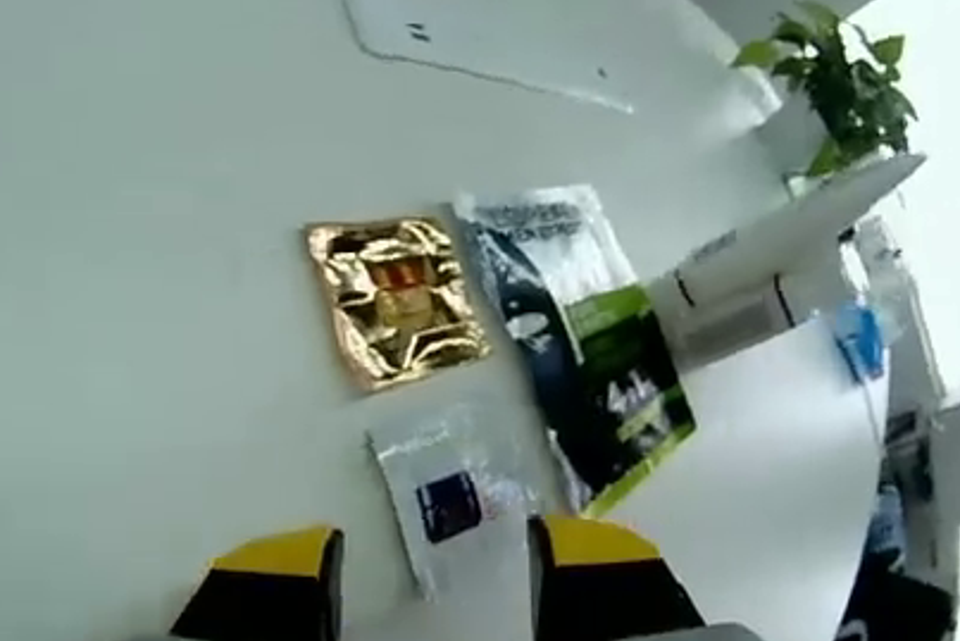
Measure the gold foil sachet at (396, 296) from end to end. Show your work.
Actual size: about 6.1 cm
Edge pixels: (372, 223), (423, 377)
Apparent size = sqrt((423 - 372)^2 + (377 - 223)^2) = 162 px
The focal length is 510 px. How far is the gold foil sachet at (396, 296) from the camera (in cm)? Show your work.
Depth = focal length * actual size / apparent size = 510 * 6.1 / 162 = 19.2 cm
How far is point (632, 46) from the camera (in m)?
0.493
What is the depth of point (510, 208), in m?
0.239
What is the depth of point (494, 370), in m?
0.199
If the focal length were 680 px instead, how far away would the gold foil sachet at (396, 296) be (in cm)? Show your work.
Depth = focal length * actual size / apparent size = 680 * 6.1 / 162 = 25.6 cm
